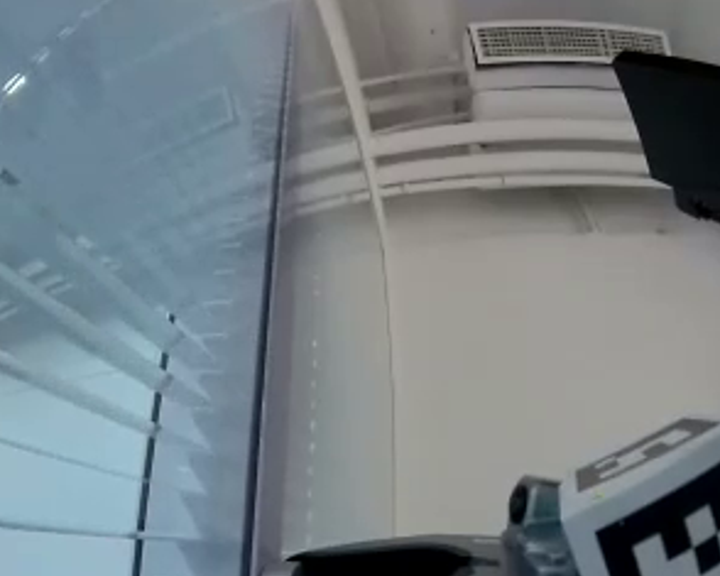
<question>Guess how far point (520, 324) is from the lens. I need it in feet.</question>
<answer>5.8 ft or so.</answer>
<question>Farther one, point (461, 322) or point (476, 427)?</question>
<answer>Point (461, 322) lies farther out.</answer>
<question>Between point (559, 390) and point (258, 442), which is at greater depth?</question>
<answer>Point (559, 390) is further away.</answer>
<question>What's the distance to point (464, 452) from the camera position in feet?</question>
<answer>It's about 4.7 ft away.</answer>
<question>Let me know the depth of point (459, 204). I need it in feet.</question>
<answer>It's 7.5 ft away.</answer>
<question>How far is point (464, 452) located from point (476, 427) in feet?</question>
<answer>It's about 0.4 ft.</answer>
